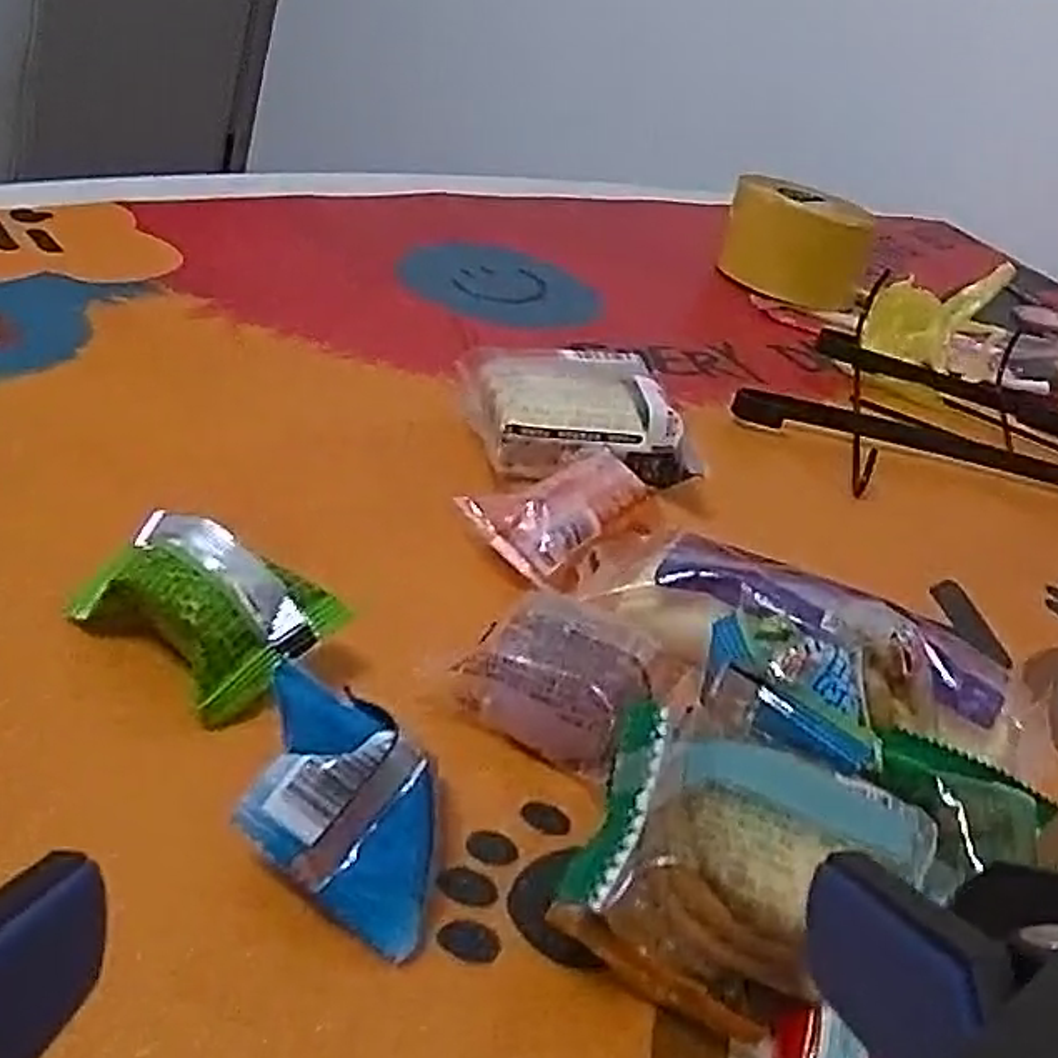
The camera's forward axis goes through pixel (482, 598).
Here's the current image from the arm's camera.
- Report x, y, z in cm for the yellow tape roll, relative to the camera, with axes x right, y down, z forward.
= (17.3, -17.4, 60.8)
